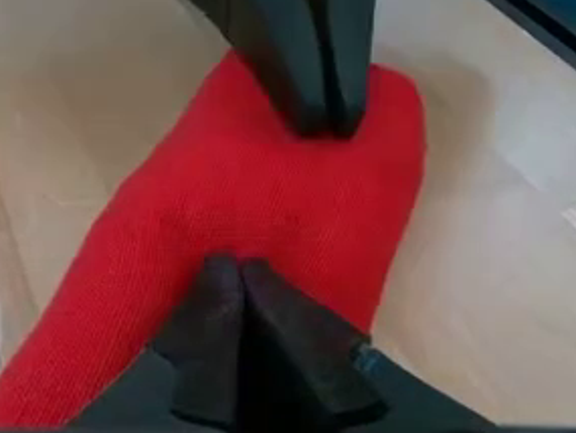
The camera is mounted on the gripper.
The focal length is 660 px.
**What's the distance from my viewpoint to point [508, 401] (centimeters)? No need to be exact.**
Approximately 13 cm

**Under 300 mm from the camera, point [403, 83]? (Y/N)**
Y

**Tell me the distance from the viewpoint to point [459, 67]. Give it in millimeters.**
Approximately 185 mm

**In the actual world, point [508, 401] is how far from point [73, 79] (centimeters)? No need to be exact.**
Approximately 12 cm

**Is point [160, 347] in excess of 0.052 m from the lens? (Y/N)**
Y

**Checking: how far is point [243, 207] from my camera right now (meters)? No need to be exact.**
Approximately 0.11 m

